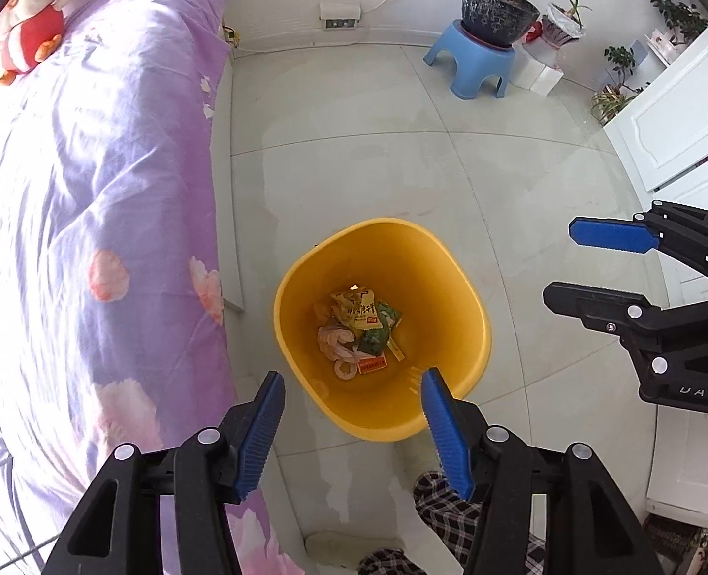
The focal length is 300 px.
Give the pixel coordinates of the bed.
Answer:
(84, 198)

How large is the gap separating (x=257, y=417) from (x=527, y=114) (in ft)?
4.35

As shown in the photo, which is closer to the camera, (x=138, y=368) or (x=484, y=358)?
(x=138, y=368)

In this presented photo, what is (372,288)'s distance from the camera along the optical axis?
0.50 meters

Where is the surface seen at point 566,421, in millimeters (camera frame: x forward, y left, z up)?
(677, -640, -393)

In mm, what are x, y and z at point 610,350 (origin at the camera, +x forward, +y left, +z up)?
(745, -886, -206)

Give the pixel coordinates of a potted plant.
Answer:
[500,11]

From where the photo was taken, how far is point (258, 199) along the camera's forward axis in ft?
2.38

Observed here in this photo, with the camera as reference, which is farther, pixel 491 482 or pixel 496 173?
pixel 496 173

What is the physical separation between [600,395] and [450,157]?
3.007ft

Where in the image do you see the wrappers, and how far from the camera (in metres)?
(363, 329), 0.464 metres

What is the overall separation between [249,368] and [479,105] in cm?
112.2

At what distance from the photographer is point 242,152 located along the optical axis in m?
0.75

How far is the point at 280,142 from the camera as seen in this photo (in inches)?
30.30

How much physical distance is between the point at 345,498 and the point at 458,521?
0.991 feet

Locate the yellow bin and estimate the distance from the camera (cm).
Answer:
[459,291], 34.4 cm

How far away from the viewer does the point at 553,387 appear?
2.278ft

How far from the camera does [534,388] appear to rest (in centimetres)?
68.8

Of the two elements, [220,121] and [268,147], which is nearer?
[220,121]

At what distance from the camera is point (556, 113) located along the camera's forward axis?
3.140ft

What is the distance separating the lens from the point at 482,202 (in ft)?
2.59
